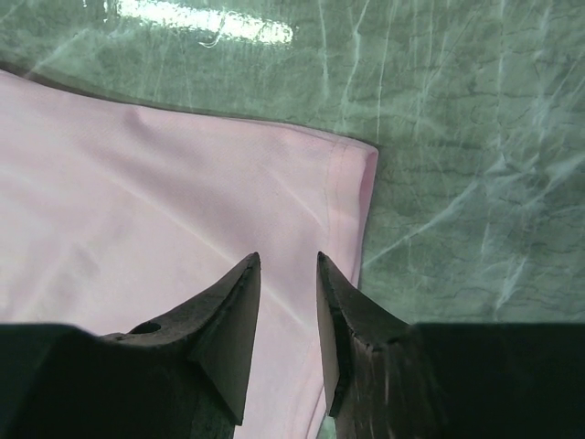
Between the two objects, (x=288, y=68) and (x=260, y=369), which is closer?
(x=288, y=68)

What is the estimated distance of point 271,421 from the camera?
0.904 feet

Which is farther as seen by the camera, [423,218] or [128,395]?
[423,218]

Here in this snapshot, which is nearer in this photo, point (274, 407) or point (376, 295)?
point (376, 295)

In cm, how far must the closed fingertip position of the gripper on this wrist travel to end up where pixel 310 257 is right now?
6.0

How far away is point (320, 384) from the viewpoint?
0.804 ft

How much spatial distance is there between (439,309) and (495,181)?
0.077 metres

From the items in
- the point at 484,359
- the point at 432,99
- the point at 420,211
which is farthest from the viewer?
the point at 420,211

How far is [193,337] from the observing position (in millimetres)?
66

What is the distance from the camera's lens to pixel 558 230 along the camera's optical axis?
0.166 meters

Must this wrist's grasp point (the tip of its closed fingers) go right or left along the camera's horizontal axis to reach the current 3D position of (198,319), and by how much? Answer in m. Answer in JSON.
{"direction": "left", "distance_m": 0.017}

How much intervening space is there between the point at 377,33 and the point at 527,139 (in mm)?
80

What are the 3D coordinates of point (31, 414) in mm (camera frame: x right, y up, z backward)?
(-22, -16, -30)

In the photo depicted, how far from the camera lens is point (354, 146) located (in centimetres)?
17.1

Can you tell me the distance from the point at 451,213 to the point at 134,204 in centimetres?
18.7

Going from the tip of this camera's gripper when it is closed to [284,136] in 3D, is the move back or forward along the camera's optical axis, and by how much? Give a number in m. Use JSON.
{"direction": "forward", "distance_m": 0.033}

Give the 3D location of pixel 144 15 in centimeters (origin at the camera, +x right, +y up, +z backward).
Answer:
(-7.8, 10.2, -17.9)

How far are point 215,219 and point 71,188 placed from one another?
0.106 metres

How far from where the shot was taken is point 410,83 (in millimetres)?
159

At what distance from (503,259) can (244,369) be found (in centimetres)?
14.0

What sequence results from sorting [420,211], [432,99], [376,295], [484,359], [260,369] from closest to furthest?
[484,359]
[432,99]
[420,211]
[376,295]
[260,369]

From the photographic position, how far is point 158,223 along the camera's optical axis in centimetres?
22.9

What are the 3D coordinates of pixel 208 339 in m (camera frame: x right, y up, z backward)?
(-0.017, -0.023, -0.068)

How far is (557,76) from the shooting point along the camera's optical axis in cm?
14.3

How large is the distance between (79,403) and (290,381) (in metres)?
0.239

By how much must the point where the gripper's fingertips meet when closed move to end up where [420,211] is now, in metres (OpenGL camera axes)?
(0.066, 0.021, -0.031)

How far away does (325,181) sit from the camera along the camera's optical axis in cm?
18.2
